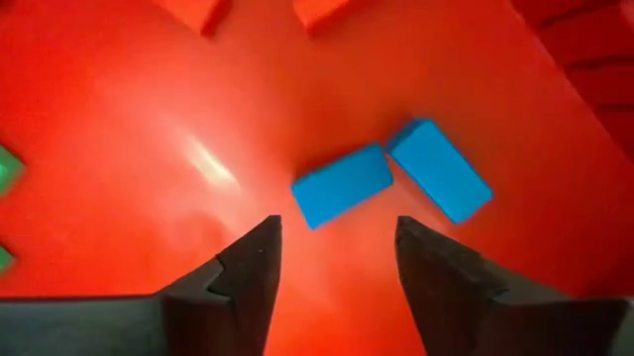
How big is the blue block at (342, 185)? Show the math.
True span ≈ 6.1 cm
Edges: (300, 207), (386, 164)
Span in the image = √((386 - 300)² + (207 - 164)²) = 96 px
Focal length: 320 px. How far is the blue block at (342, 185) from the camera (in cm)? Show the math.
Distance from the camera = focal length × true span / span in the image = 320 × 6.1 / 96 = 20.3 cm
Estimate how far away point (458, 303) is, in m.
0.068
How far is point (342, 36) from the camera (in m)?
0.204
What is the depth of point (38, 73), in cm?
21.4
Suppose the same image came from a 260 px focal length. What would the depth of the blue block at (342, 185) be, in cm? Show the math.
Distance from the camera = focal length × true span / span in the image = 260 × 6.1 / 96 = 16.5 cm
